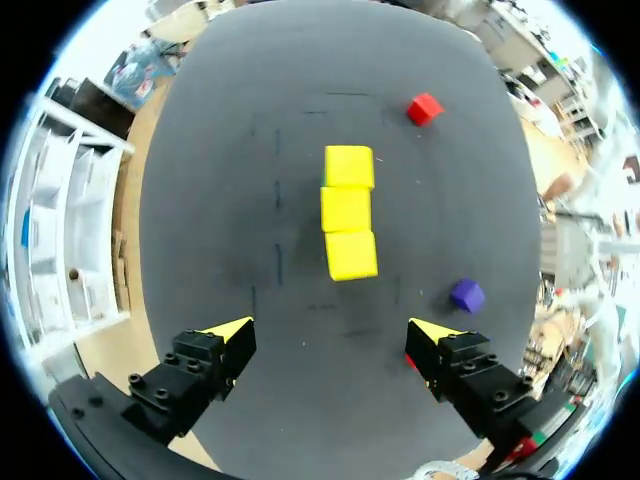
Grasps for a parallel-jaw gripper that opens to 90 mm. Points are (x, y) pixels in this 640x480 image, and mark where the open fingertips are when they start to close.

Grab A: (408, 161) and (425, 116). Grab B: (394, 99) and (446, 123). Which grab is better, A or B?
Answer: B

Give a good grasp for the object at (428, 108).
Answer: [[401, 97], [441, 131]]

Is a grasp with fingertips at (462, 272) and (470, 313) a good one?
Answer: Yes

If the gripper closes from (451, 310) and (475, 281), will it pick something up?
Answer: Yes

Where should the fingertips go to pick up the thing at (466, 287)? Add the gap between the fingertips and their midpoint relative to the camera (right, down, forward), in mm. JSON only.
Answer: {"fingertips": [[455, 324], [477, 269]], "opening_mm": 78, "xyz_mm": [182, 69, 229]}

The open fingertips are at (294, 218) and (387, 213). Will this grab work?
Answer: Yes

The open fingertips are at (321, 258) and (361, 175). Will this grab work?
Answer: No

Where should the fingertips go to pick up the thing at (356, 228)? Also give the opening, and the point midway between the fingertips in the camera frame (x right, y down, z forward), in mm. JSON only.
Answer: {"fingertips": [[307, 216], [374, 215]], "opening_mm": 54, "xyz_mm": [10, -23, 168]}

